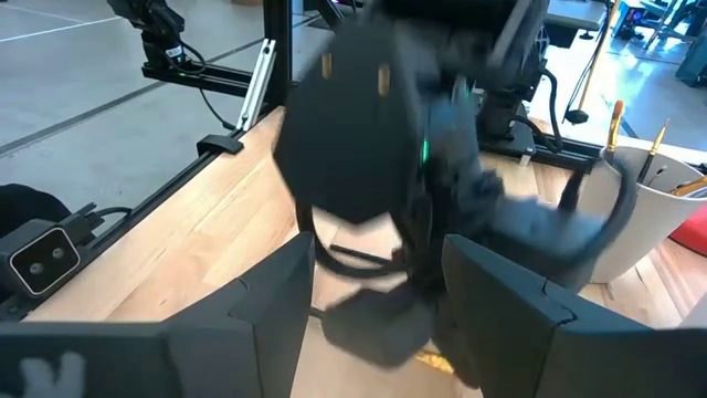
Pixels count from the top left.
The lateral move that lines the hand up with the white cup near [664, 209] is 24 centimetres right.
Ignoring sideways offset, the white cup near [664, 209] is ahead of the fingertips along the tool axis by 17 centimetres.
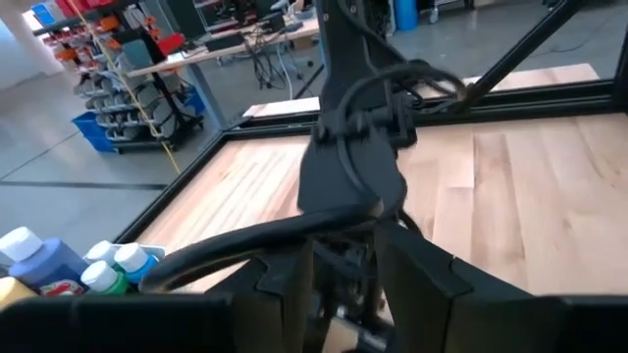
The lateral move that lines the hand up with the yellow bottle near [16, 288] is 30 centimetres left.
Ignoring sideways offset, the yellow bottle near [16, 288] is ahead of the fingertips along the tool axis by 15 centimetres.
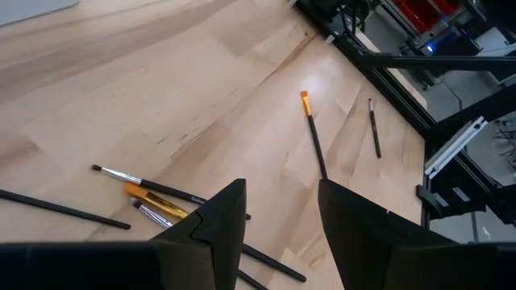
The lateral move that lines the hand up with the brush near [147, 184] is 10 centimetres left.
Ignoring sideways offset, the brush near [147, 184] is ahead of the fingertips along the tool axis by 10 centimetres.
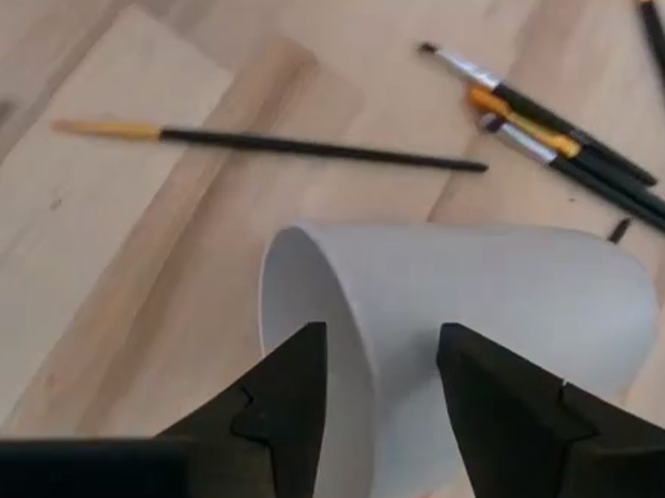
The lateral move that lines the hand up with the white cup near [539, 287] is 4 centimetres right.
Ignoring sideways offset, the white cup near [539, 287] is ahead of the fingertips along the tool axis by 2 centimetres.
